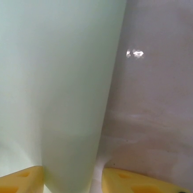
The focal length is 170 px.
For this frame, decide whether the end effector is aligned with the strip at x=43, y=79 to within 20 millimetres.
No
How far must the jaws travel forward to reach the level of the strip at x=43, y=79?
1.4 centimetres forward.
